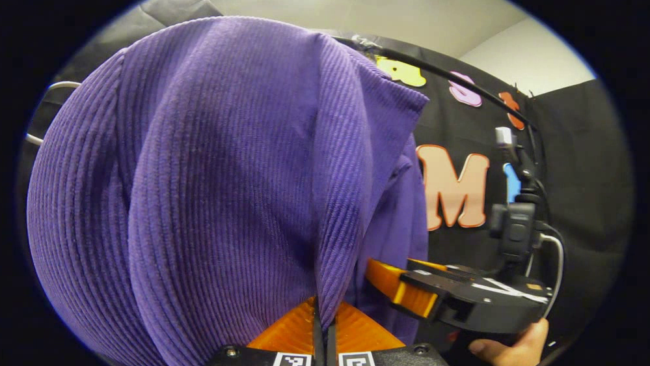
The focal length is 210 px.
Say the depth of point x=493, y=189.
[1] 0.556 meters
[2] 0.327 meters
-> [1] 0.556 meters
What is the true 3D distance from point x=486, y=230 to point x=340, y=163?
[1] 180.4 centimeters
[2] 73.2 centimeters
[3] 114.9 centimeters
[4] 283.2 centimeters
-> [2] 73.2 centimeters
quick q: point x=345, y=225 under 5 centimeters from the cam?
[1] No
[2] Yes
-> [1] No
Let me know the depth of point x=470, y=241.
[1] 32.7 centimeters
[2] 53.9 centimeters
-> [2] 53.9 centimeters
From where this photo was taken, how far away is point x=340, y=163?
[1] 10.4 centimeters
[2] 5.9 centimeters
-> [1] 10.4 centimeters
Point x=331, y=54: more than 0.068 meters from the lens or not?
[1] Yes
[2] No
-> [1] Yes
